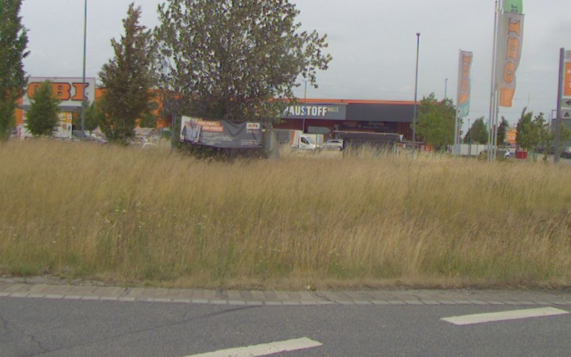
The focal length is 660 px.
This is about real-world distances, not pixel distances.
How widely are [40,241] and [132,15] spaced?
21.0 metres

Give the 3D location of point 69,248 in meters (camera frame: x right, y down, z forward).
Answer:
(-2.65, 0.83, 8.00)

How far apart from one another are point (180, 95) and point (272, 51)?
12.8 ft

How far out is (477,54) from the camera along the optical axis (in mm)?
57486

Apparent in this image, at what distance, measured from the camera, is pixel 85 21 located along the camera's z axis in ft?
124

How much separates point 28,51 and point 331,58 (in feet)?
37.6

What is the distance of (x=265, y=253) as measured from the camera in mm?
8611

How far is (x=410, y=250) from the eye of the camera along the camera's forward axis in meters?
8.85

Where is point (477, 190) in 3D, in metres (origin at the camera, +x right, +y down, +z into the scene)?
(3.98, 0.24, 14.30)

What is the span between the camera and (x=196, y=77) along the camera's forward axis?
77.3 feet

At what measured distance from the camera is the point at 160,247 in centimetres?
856

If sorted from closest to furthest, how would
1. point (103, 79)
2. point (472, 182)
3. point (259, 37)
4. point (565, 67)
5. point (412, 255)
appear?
point (412, 255) < point (472, 182) < point (259, 37) < point (103, 79) < point (565, 67)

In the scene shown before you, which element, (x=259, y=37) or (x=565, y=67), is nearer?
(x=259, y=37)

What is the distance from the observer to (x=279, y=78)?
2401cm

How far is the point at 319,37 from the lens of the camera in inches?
970

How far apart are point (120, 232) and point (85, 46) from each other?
30960 mm

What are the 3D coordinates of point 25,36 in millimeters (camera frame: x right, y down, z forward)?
(-9901, -5188, 24330)

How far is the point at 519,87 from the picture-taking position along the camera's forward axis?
107 ft

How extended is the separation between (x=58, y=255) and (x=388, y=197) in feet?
20.3

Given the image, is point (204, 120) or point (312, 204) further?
point (204, 120)

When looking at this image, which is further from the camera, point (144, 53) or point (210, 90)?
point (210, 90)

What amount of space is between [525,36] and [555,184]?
19322 mm

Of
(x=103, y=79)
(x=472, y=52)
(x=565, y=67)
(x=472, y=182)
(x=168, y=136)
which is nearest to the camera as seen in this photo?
(x=472, y=182)
